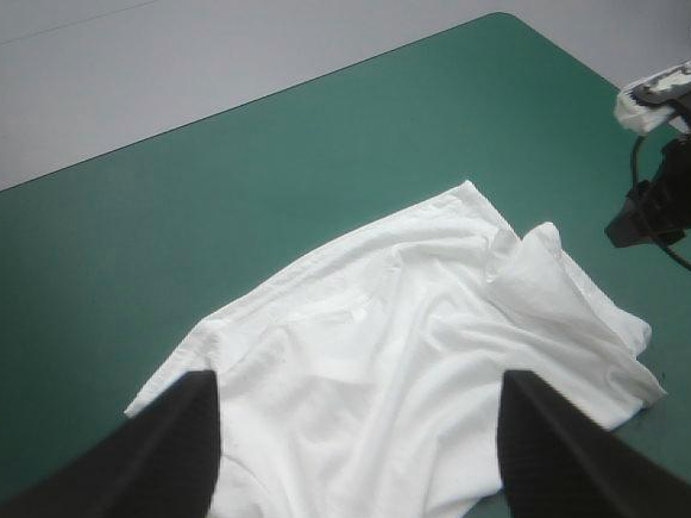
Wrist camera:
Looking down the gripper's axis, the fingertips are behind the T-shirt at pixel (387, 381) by 0.368 m.
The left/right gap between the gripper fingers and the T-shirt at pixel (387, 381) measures 0.029 m to the right.
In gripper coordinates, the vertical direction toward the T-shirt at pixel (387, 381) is down.
